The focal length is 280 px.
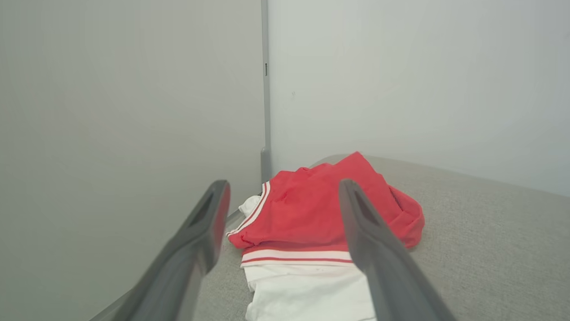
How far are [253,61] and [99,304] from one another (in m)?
0.735

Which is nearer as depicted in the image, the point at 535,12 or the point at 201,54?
the point at 535,12

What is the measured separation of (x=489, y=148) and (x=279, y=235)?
57.5 cm

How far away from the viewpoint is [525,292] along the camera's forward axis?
24.5 cm

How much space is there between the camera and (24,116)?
0.417 m

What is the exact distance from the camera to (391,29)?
0.660m

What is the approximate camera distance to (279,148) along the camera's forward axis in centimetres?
98.0

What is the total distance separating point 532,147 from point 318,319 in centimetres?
62.5

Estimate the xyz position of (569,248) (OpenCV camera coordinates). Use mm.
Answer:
(326, 101, 289)

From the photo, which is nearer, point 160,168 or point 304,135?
point 160,168

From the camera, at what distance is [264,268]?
1.005 ft

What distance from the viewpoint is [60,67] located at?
1.460ft

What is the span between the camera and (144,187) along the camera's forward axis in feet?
2.065

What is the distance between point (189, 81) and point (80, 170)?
304 mm

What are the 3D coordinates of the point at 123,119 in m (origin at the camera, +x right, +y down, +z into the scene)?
(-0.327, -0.082, 0.562)

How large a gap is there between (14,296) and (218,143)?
0.520m

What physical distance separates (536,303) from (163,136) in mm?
685

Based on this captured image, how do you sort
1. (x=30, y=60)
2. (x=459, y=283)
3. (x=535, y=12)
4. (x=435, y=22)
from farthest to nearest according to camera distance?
1. (x=435, y=22)
2. (x=535, y=12)
3. (x=30, y=60)
4. (x=459, y=283)

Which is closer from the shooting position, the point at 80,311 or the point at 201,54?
the point at 80,311

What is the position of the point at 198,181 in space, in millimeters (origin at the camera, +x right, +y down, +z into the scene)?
(-238, 57, 761)

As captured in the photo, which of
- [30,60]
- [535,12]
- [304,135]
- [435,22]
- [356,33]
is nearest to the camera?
[30,60]

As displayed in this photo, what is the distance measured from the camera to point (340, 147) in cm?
83.5

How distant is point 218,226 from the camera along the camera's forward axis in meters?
0.088
